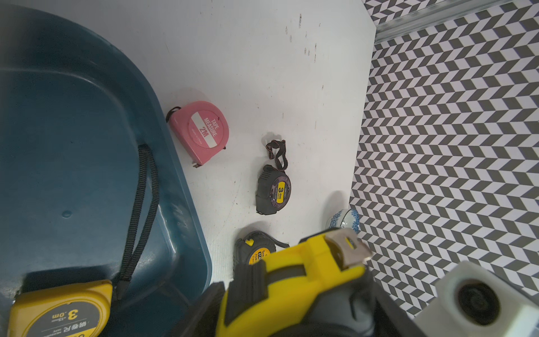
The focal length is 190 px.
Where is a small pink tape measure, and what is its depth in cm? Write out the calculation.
Position in the image: (197, 122)
Endpoints: (180, 141), (223, 115)
Size in pixels = √((223 − 180)² + (141 − 115)²) = 50 px
Physical size ≈ 6.1 cm
Distance from the camera = focal length × physical size / size in pixels = 190 × 6.1 / 50 = 23.2 cm
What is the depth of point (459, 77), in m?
0.493
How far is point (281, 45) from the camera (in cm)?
34.0
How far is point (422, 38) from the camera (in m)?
0.540
